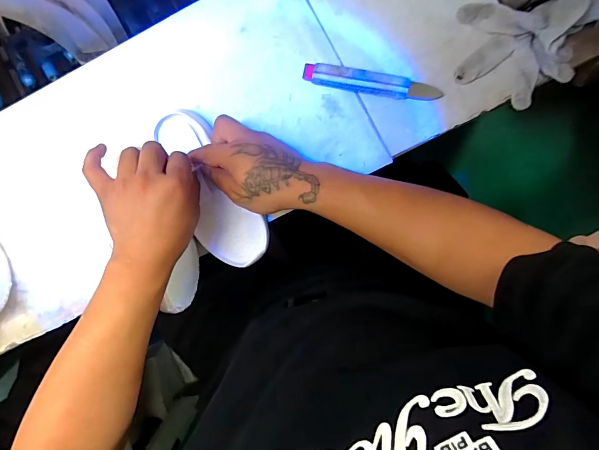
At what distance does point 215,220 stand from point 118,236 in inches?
4.95

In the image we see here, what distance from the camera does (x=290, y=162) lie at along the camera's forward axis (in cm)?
38.9

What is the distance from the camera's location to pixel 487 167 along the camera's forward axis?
1.289 metres

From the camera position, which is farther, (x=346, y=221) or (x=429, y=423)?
(x=346, y=221)

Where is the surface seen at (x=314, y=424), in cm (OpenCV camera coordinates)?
(0.9, 13.4, 26.1)

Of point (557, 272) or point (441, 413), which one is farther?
point (557, 272)

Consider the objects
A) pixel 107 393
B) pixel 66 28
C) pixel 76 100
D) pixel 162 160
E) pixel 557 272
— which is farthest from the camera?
pixel 76 100

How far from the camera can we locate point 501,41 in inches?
17.41

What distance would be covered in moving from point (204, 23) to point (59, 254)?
37.0 centimetres

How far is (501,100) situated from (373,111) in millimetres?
149

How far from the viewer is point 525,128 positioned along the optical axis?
3.967ft

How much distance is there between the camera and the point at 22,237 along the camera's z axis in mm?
501

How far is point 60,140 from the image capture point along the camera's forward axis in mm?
482

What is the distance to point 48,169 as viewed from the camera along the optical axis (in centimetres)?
49.2

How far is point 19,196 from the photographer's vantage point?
49.4 cm

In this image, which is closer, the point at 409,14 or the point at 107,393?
the point at 107,393

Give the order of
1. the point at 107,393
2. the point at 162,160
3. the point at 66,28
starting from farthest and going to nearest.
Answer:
the point at 66,28, the point at 162,160, the point at 107,393

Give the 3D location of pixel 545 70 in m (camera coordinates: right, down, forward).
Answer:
(0.289, -0.184, 0.445)

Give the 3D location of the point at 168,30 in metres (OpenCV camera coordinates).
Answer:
(-0.169, -0.250, 0.457)

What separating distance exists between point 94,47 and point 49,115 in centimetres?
10.9

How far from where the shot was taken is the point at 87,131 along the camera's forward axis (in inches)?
19.00

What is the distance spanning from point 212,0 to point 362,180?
305 millimetres

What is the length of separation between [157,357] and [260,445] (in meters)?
0.941
